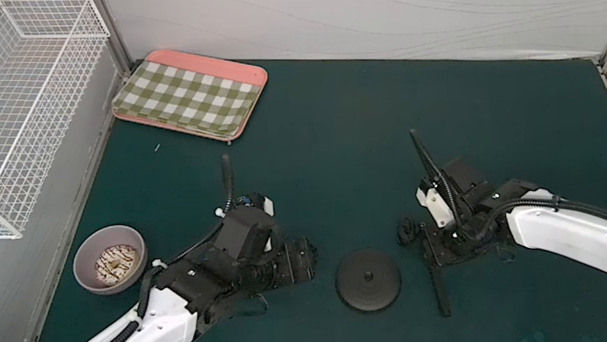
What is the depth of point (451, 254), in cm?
80.4
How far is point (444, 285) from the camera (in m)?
0.886
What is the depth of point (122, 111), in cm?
112.9
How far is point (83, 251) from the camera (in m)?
0.873
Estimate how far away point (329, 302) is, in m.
0.876
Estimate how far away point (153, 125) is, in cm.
111.2
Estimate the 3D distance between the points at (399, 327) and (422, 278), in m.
0.093
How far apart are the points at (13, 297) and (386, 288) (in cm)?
62.7
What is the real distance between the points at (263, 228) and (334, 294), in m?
0.286
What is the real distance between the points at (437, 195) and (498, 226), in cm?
12.0
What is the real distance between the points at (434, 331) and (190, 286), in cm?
45.1
